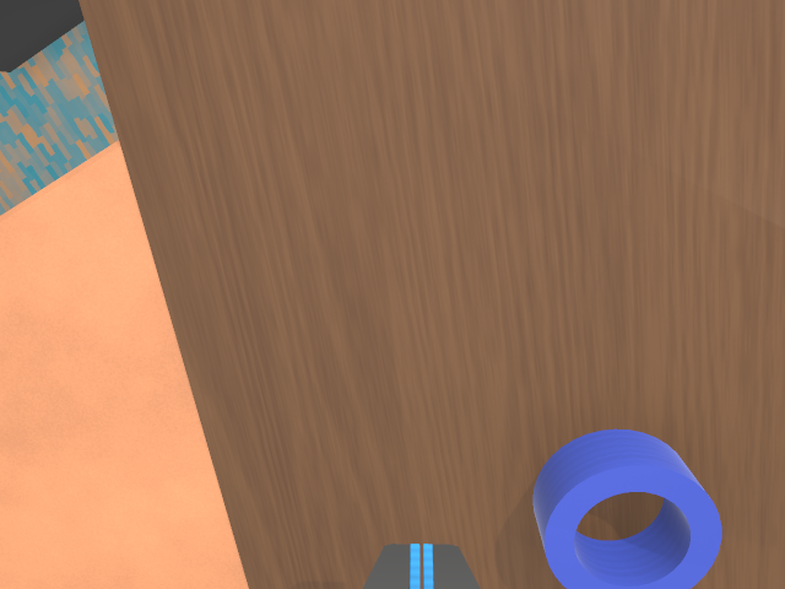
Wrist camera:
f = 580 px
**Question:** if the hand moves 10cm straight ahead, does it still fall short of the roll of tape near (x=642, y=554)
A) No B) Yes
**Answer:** A

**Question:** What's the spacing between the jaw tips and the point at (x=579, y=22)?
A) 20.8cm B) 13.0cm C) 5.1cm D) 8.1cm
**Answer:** B

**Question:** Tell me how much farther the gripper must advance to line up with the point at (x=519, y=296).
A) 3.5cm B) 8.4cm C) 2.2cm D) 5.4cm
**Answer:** D

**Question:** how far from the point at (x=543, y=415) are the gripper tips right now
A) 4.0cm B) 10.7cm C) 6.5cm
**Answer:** C

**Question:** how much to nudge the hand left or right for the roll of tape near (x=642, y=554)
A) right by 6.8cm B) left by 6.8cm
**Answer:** A

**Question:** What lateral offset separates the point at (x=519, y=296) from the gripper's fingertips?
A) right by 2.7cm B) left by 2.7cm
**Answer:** A

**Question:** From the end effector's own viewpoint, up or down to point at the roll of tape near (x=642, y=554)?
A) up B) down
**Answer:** B

